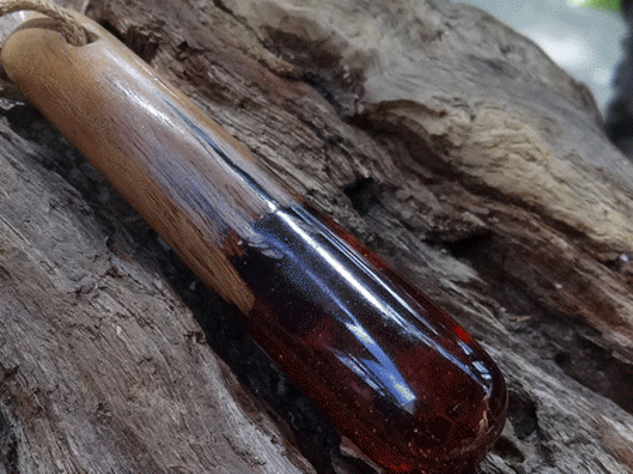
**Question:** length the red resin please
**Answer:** About 2.5 cm, I think.

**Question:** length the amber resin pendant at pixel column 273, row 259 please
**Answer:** About 5.1 cm, I think.

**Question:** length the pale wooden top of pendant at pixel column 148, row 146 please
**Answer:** About 3.1 cm, I think.

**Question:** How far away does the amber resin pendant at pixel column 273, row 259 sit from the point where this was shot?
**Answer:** The amber resin pendant at pixel column 273, row 259 sits about 9.1 cm away.

